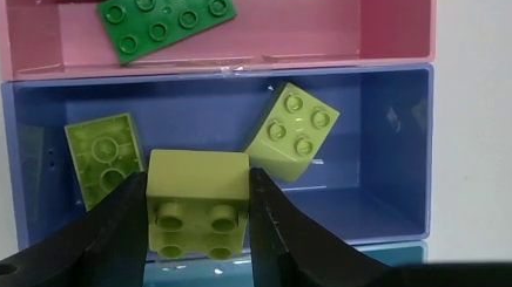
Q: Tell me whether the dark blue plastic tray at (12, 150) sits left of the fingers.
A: yep
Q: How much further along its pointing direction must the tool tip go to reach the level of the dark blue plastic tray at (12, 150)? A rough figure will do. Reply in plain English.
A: 2 centimetres more.
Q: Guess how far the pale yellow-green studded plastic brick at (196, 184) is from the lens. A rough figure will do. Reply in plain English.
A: Roughly 14 centimetres from the viewpoint.
